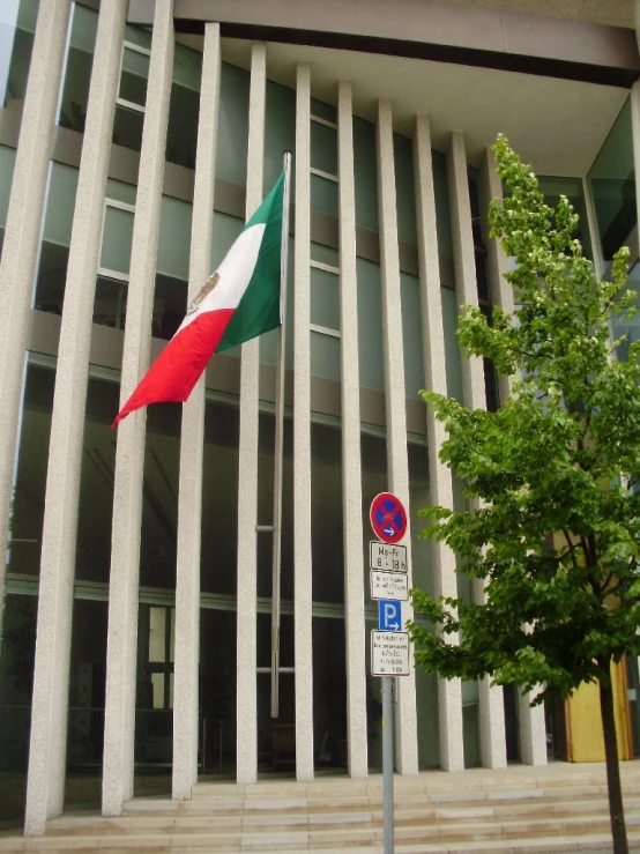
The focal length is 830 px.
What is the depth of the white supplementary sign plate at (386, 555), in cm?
730.5
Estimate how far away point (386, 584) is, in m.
7.20
